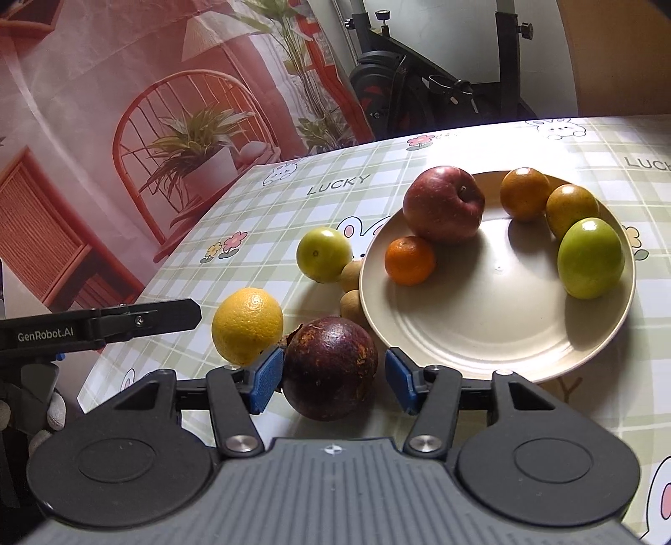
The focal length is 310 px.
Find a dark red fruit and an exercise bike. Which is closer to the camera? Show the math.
Dark red fruit: at (331, 356), depth ≈ 13.5 cm
Exercise bike: at (406, 95), depth ≈ 102.5 cm
Comparison: 13.5 < 102.5
Closer: dark red fruit
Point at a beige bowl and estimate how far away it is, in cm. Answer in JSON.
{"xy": [492, 307], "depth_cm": 18.5}
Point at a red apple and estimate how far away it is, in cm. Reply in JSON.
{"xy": [443, 203], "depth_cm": 20.1}
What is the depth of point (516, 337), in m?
0.163
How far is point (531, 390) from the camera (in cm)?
7.1
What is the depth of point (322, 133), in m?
1.005
